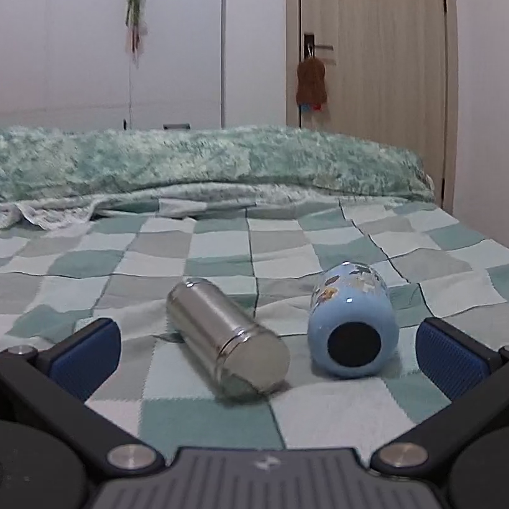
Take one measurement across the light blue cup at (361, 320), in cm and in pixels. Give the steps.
True size ≈ 7.5 cm
Edges: (309, 320), (396, 320)
Apparent size = 396 − 309 = 87 px
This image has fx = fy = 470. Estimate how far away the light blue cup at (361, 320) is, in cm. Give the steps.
Depth = focal length × true size / apparent size = 470 × 7.5 / 87 = 40.5 cm
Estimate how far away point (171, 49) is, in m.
2.050
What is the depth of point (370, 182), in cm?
106.3
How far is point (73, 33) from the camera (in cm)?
196.4
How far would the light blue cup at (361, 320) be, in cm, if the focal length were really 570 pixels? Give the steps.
Depth = focal length × true size / apparent size = 570 × 7.5 / 87 = 49.1 cm
